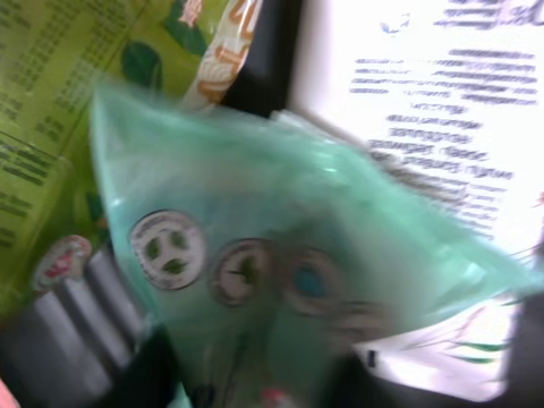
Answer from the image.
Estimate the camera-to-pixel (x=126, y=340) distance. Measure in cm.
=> About 12.3 cm.
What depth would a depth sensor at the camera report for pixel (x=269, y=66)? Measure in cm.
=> Roughly 10.6 cm.
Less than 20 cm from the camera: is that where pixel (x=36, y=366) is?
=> Yep
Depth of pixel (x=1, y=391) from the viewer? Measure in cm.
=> I'd estimate 10.7 cm.
